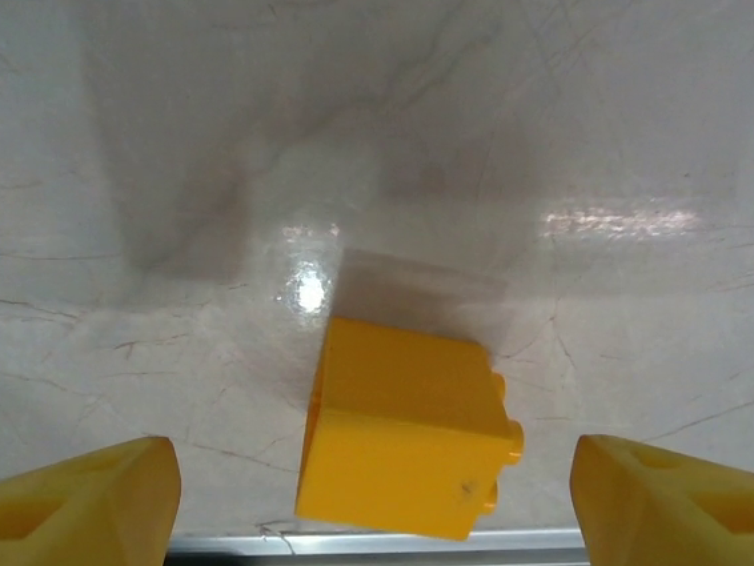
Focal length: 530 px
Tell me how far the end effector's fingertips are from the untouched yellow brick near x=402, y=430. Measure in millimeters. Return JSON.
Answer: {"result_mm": 10}
